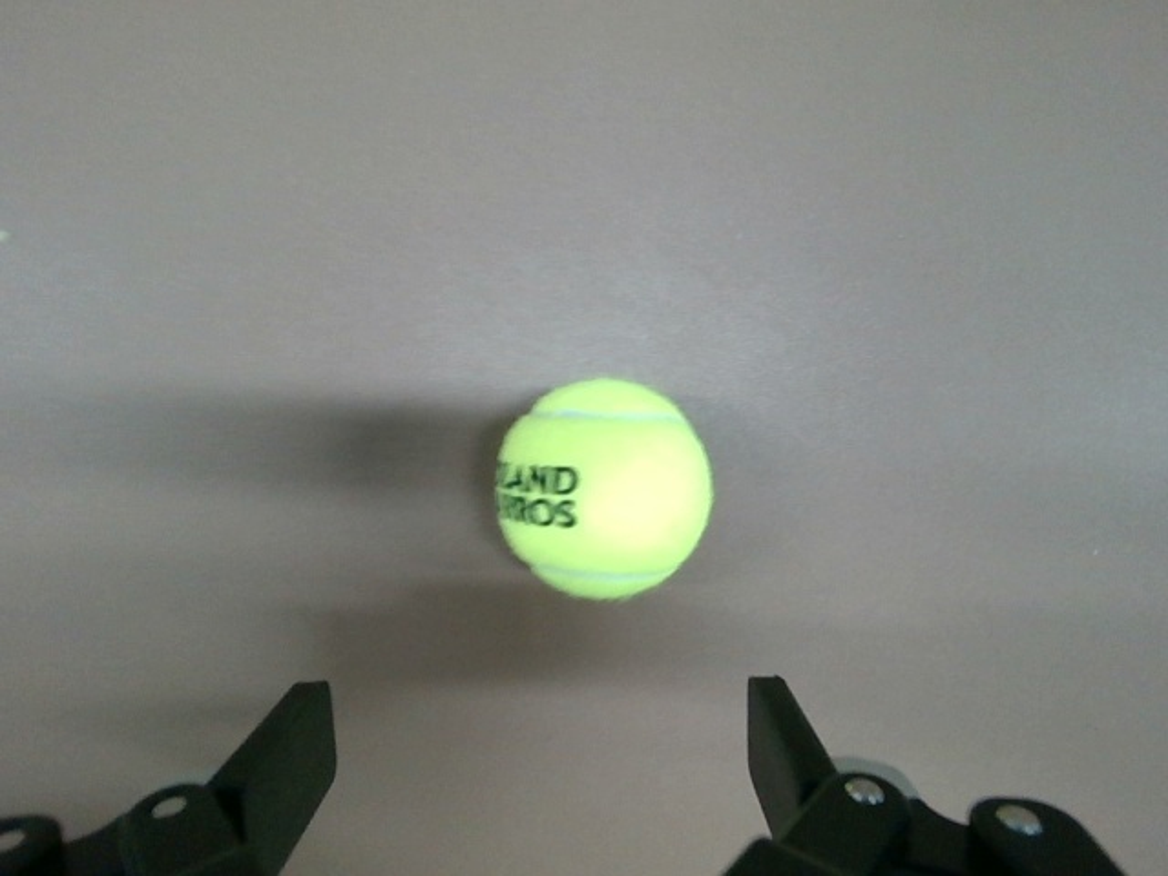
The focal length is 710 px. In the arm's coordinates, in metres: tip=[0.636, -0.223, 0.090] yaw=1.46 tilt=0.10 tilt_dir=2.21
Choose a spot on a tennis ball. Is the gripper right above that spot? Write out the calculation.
Tennis ball: at (603, 473)
Going straight down, the gripper lands at: (537, 594)
Offset right in the picture ~ 0.019 m
Offset up in the picture ~ 0.049 m
Picture right, in the arm's axes = (cos(yaw), sin(yaw)) = (cos(1.46), sin(1.46)) = (0.111, 0.994)
Picture up, in the arm's axes = (-sin(yaw), cos(yaw)) = (-0.994, 0.111)
Move = offset right * picture right + offset up * picture up = 0.019 * (0.111, 0.994) + 0.049 * (-0.994, 0.111) = (-0.047, 0.024) m
New position = tip + move = (0.636, -0.223) + (-0.047, 0.024) = (0.589, -0.199) m
Length of the move = sqrt((-0.047)**2 + 0.024**2) = 0.053 m
Lined up (within 0.02 m)? 0.053 >= 0.02, so no
